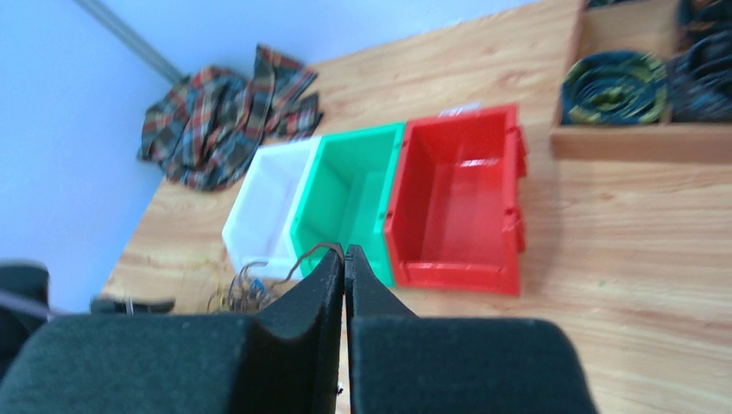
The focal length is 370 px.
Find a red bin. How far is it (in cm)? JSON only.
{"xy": [453, 224], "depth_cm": 41.7}
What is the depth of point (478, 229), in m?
0.40
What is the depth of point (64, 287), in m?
0.71
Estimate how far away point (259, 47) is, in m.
0.75
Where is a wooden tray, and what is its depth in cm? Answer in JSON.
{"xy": [634, 25], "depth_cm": 40.4}
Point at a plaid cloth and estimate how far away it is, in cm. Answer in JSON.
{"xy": [206, 127], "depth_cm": 73.0}
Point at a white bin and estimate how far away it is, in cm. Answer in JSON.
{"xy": [255, 233], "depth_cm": 52.8}
